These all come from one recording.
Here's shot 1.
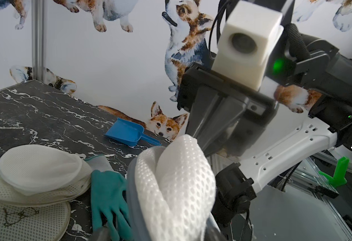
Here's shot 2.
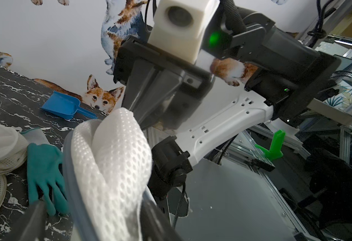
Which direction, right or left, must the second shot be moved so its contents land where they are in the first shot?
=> right
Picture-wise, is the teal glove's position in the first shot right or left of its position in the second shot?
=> right
